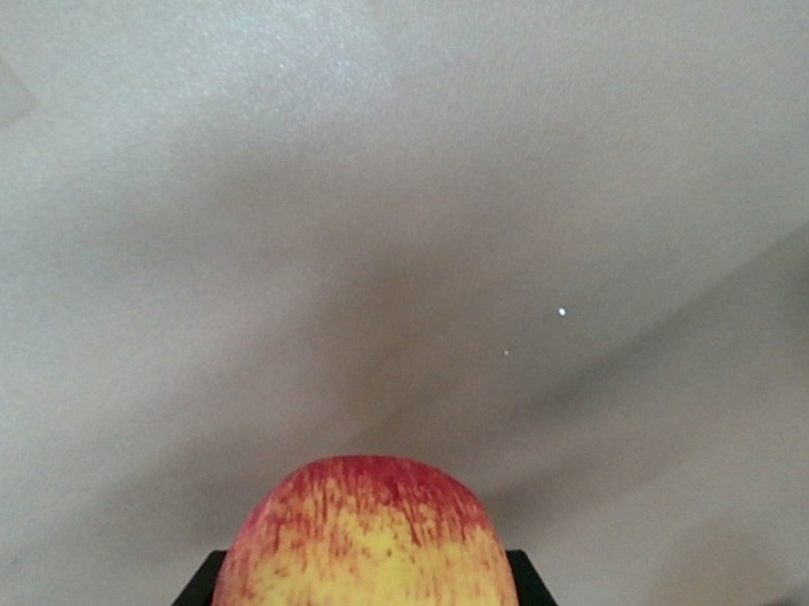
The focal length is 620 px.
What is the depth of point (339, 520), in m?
0.129
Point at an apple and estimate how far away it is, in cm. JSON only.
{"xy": [364, 602], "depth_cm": 11.5}
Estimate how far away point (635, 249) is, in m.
0.177
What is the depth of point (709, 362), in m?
0.192
